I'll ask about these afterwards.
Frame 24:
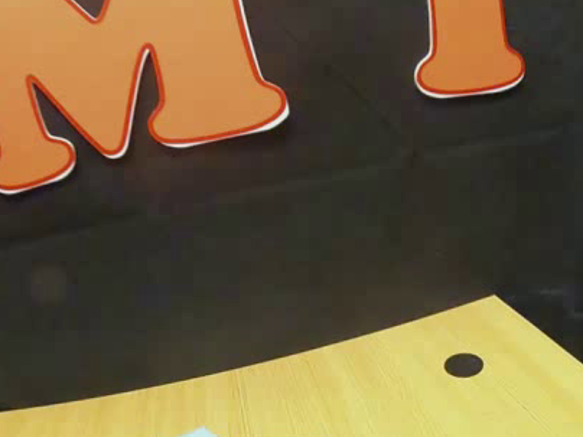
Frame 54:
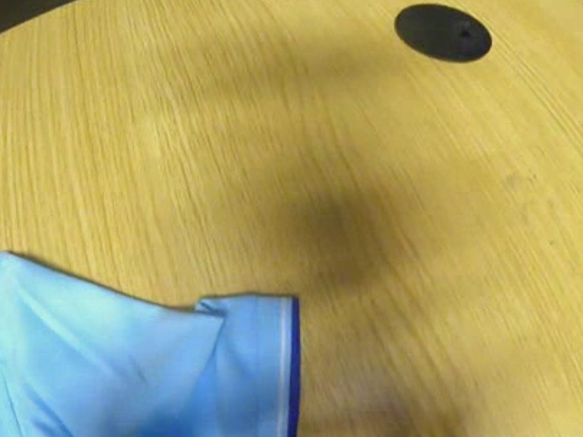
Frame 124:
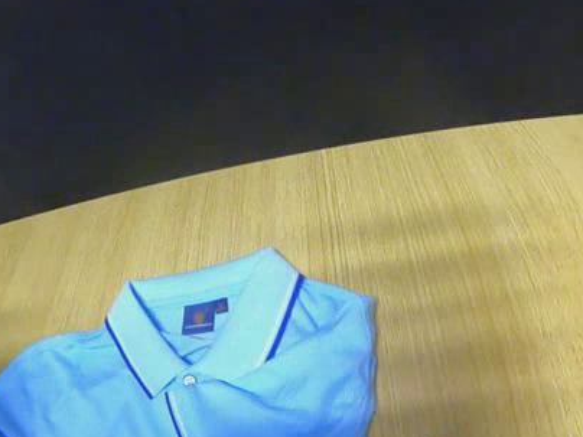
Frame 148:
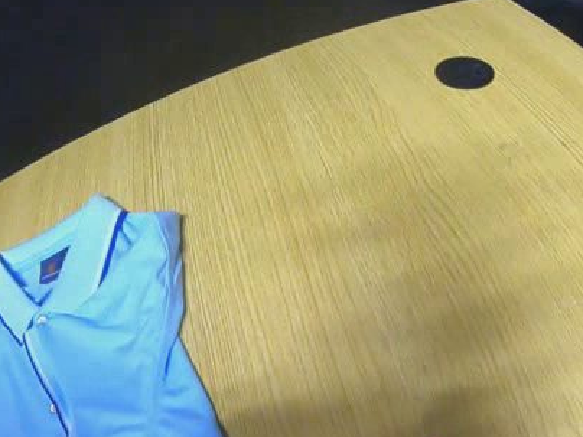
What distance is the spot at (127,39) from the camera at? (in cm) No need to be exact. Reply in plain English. Depth: 40 centimetres.
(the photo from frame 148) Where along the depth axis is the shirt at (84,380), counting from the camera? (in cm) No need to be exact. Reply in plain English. Somewhere near 27 centimetres.
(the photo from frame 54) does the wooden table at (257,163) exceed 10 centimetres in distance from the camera Yep.
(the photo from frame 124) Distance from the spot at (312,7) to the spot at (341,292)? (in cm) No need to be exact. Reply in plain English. 24 centimetres or so.
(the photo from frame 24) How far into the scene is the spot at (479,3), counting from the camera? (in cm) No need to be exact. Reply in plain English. The depth is 44 centimetres.
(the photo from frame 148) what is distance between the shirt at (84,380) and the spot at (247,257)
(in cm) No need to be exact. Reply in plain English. About 15 centimetres apart.
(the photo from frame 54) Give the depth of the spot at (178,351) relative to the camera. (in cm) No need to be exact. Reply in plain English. About 15 centimetres.
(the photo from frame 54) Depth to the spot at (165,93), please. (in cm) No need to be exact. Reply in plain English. About 20 centimetres from the camera.
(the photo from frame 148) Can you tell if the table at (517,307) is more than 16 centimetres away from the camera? Yep.
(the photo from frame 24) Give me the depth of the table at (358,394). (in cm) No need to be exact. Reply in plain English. It's about 49 centimetres away.
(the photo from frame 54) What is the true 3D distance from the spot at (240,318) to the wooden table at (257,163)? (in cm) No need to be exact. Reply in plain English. It's about 7 centimetres.
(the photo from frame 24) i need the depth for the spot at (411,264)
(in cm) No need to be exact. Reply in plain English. I'd estimate 57 centimetres.
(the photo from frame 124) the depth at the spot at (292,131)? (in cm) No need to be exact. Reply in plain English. Close to 45 centimetres.
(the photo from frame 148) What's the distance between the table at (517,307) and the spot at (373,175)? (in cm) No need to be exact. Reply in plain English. That's roughly 14 centimetres.
